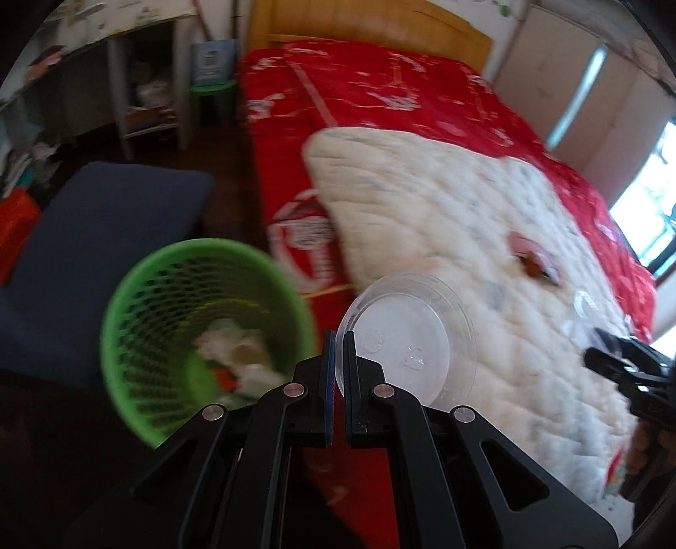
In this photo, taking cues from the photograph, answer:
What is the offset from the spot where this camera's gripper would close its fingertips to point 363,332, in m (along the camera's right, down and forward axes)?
(0.013, -0.002, 0.008)

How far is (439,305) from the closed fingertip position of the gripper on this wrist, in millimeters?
70

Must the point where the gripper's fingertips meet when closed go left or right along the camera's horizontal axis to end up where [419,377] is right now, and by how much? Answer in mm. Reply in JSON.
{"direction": "right", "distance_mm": 47}

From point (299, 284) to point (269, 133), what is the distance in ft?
1.333

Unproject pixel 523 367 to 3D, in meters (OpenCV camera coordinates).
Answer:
(0.192, 0.099, 0.209)

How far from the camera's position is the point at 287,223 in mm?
375

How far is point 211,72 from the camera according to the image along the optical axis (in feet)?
3.291

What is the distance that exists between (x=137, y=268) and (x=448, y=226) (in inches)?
15.88

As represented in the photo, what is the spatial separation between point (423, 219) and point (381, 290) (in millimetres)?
183

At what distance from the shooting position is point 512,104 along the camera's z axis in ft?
4.996

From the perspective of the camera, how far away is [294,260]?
0.343m

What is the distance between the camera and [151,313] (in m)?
0.307

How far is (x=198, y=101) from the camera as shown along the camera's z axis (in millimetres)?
1097

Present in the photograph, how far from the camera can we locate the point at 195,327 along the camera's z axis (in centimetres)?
42.9

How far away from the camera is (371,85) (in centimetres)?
72.0

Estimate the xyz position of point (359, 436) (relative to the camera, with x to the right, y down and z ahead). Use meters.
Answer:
(0.006, 0.047, 0.065)

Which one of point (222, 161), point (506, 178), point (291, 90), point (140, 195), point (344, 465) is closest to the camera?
point (344, 465)

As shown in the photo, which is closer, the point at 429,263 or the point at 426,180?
the point at 429,263

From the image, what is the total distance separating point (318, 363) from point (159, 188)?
0.458 meters

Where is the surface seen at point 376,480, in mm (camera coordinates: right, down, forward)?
(35, 199, 189)

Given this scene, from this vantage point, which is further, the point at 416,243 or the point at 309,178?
the point at 309,178

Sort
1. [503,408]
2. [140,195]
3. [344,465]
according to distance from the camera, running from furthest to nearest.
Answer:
1. [140,195]
2. [344,465]
3. [503,408]

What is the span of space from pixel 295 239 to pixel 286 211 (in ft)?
0.181

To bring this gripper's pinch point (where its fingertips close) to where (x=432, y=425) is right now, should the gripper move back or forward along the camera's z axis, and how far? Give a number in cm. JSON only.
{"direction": "back", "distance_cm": 6.2}

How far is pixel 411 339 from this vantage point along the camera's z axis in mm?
145

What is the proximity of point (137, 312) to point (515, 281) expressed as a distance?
0.518 metres

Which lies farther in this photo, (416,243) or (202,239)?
(202,239)
